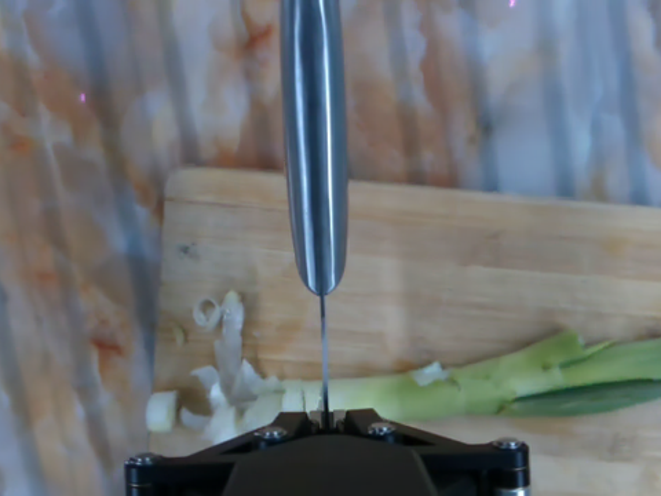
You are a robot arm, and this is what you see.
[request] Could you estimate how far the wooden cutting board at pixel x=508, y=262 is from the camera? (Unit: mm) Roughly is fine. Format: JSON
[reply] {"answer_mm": 331}
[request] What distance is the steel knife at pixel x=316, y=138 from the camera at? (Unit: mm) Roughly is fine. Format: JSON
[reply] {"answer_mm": 157}
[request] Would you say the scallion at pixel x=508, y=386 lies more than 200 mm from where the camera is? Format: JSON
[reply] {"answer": true}
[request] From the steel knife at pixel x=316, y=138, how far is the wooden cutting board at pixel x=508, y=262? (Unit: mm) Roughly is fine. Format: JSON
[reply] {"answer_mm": 203}
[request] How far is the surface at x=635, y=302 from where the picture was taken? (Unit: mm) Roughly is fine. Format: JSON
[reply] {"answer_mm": 333}
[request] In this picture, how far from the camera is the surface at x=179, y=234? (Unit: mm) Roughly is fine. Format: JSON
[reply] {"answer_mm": 326}
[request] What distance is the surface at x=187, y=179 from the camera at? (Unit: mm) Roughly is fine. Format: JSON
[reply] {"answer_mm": 325}
